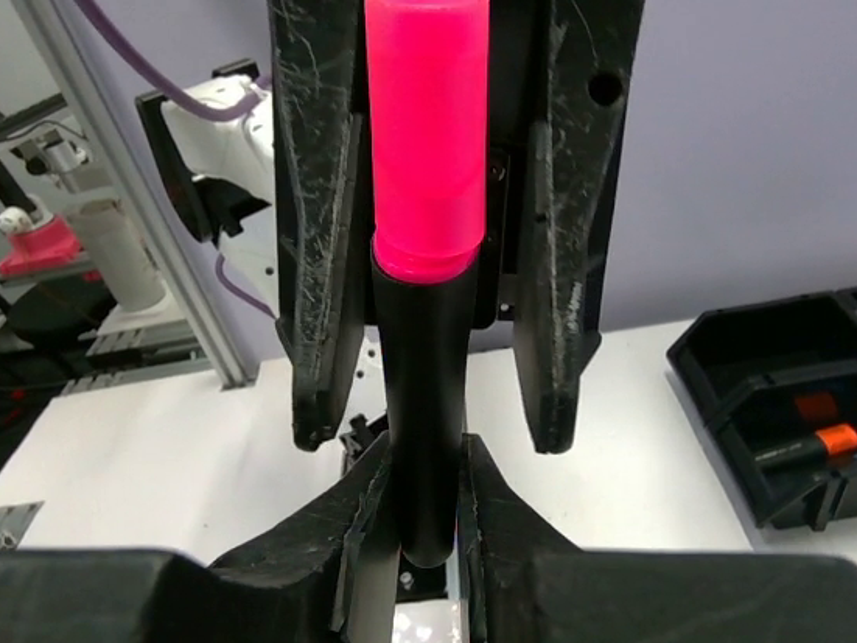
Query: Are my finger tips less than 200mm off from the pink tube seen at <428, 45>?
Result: Yes.
